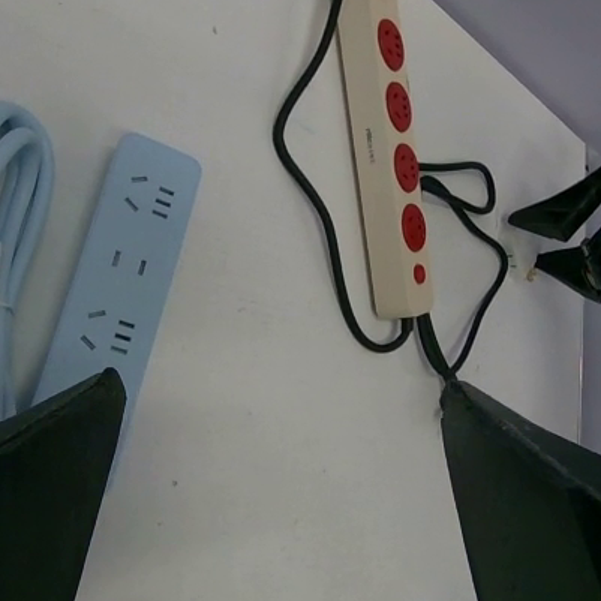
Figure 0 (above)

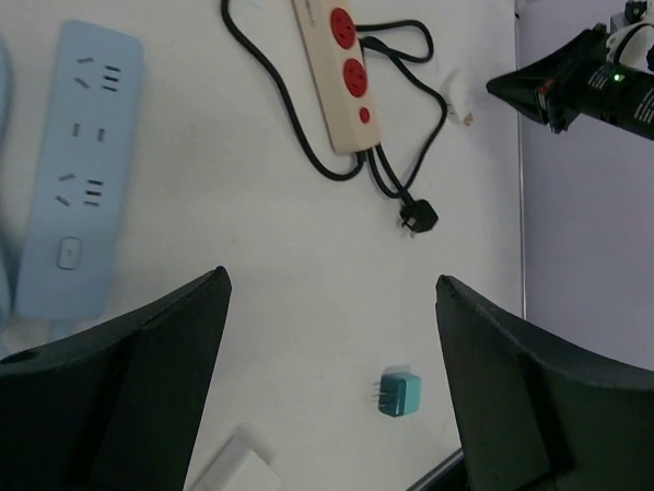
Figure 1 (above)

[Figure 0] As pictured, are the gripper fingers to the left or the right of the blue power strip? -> right
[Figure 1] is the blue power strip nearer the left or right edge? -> left
